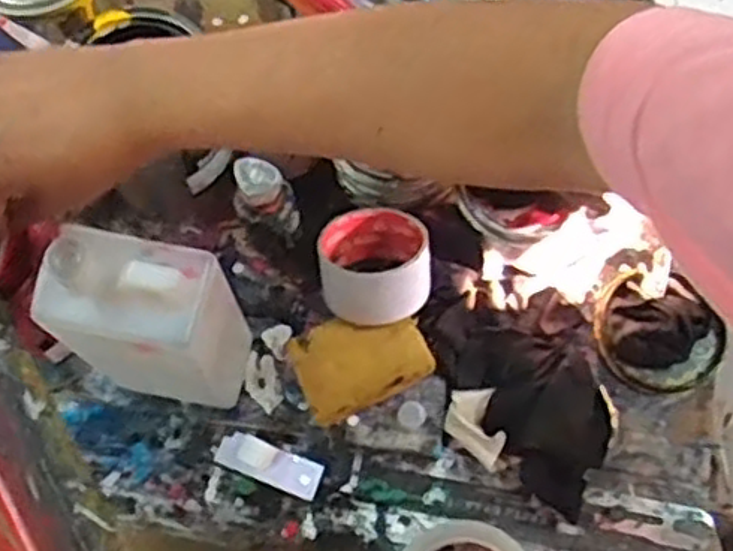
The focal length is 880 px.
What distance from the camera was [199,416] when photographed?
2.260 feet

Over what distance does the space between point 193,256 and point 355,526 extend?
0.27m

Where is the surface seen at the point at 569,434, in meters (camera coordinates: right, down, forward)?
(0.152, 0.119, 0.662)

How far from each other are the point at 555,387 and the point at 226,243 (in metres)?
0.28

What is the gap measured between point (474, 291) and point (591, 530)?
201 mm

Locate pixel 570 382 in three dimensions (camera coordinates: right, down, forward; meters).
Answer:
(0.154, 0.081, 0.665)

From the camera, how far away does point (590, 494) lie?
0.67 meters

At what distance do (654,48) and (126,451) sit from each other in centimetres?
50.1

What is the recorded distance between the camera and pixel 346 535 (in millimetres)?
666

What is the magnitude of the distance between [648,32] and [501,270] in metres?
0.38

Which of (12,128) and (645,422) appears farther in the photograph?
(645,422)

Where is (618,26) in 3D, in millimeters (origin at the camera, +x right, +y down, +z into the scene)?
(105, -104, 366)

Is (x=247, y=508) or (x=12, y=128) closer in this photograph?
(x=12, y=128)

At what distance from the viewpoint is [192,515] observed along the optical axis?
2.202 feet

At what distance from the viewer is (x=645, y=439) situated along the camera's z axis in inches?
26.88

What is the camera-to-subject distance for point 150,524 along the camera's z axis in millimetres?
668

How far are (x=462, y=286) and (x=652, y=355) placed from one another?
159mm

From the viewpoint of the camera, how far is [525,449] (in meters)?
0.66

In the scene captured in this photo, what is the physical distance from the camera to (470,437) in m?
0.67

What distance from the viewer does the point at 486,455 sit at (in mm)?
668
